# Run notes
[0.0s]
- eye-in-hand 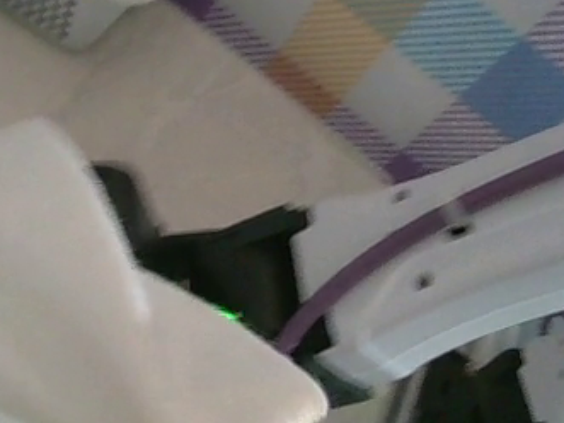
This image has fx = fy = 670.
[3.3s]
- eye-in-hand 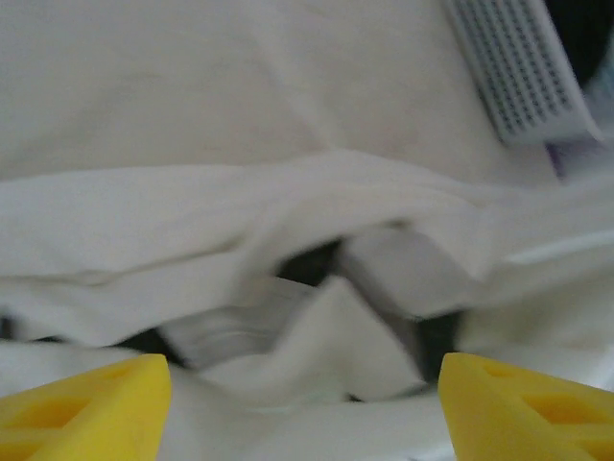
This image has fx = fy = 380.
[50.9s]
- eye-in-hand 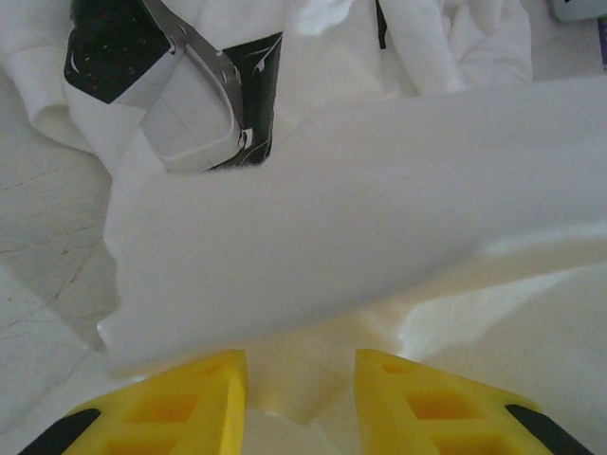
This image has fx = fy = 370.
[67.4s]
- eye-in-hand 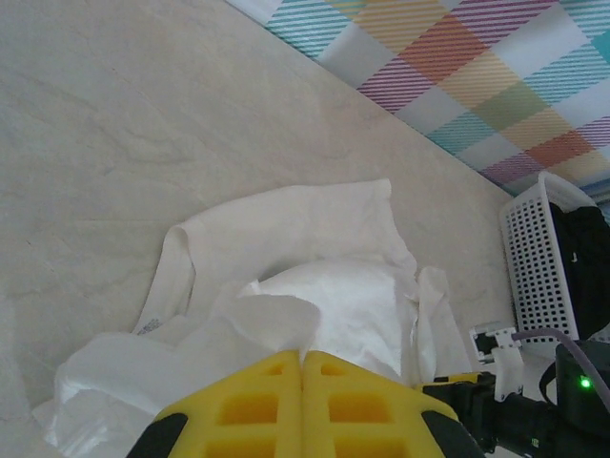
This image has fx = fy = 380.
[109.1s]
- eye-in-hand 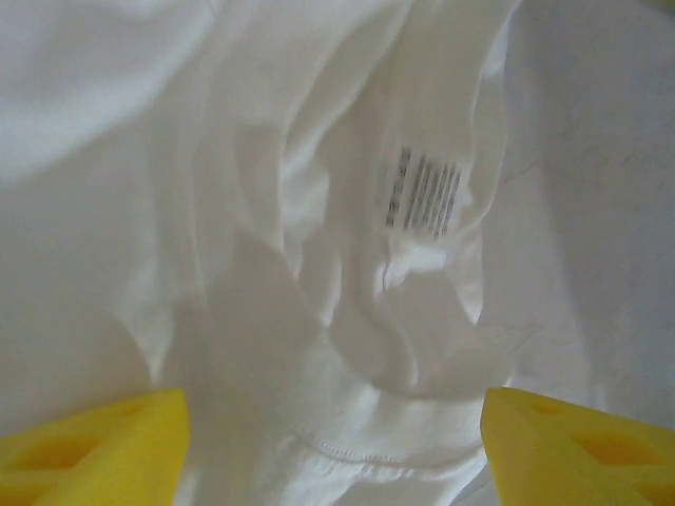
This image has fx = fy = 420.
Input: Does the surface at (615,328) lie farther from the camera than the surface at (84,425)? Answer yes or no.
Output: yes
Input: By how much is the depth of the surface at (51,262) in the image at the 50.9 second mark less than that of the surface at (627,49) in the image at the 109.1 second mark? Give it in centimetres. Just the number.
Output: 9.2
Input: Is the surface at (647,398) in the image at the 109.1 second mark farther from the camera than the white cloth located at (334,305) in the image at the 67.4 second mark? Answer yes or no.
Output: no
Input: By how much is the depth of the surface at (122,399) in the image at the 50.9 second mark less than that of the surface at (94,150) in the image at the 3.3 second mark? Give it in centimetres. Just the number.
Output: 14.6
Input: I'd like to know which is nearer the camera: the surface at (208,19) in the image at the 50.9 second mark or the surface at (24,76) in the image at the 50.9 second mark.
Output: surface at (24,76) in the image at the 50.9 second mark
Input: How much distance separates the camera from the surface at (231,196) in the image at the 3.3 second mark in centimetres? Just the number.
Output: 25.4
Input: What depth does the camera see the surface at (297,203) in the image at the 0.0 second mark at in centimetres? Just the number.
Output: 60.4
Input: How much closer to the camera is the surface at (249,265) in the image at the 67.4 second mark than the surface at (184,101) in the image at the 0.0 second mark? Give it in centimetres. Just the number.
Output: 20.2
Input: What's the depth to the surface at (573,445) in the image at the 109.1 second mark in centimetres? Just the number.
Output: 6.6
